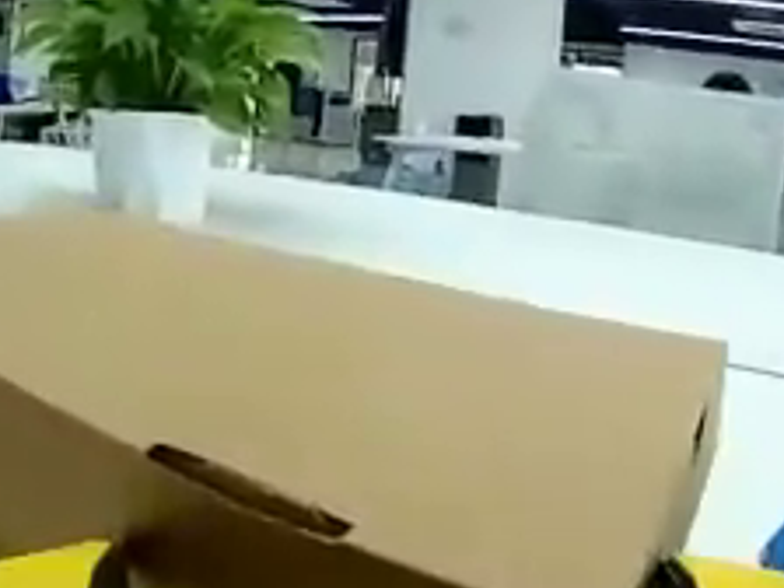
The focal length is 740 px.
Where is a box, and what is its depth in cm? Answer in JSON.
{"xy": [397, 498], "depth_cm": 10.7}
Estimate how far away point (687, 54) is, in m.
5.311
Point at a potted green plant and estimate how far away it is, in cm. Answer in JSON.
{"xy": [173, 47], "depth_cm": 76.5}
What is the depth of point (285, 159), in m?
5.789
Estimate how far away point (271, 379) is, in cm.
15.1
